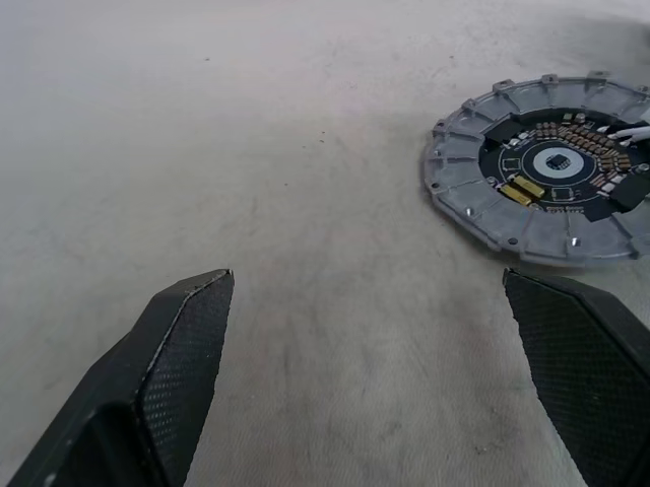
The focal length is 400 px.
The actual distance between the surface at 591,76 and the lid at pixel 544,168 is close to 1.8 inches.
Between the lid at pixel 544,168 and the surface at 393,353, the greater distance from the camera belongs to the lid at pixel 544,168.
The surface at 431,405 sits 3.6 inches from the camera.
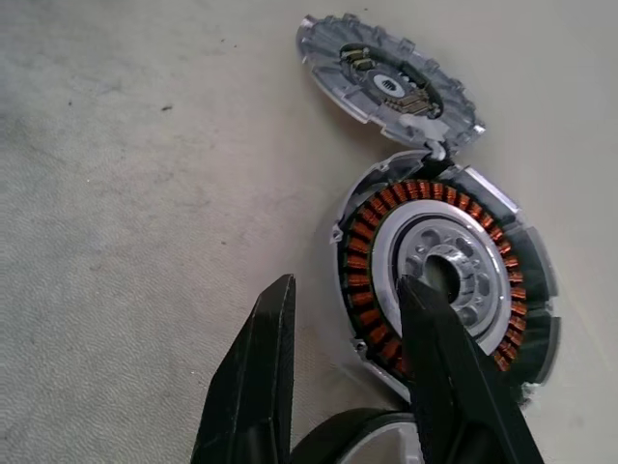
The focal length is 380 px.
The actual distance between the surface at 205,72 and the surface at 59,211 is close to 3.2 inches.
Between the lid at pixel 390,83 and the spoked rotor at pixel 363,431, the greater distance from the camera belongs to the lid.
The motor housing at pixel 444,280 sits 5.4 inches from the camera.
